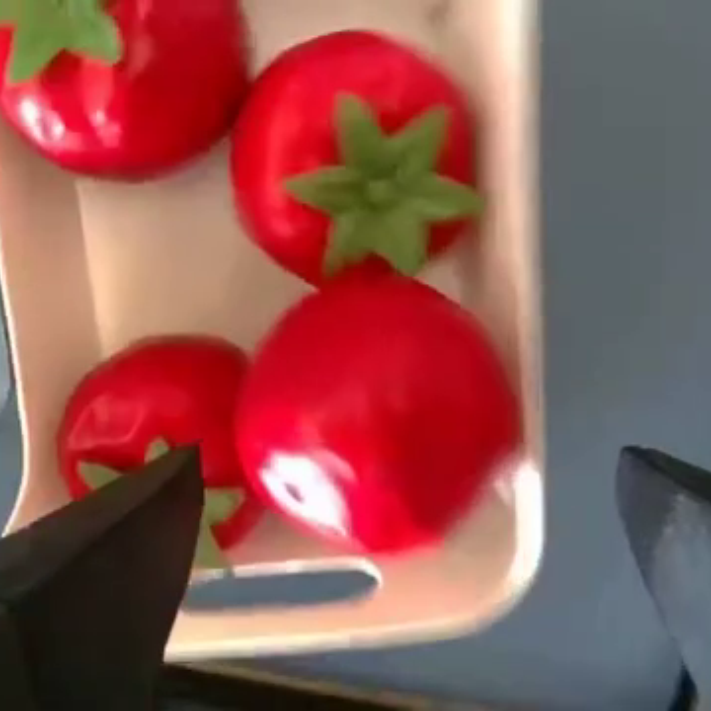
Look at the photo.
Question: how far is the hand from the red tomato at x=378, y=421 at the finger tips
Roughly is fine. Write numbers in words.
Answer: three centimetres

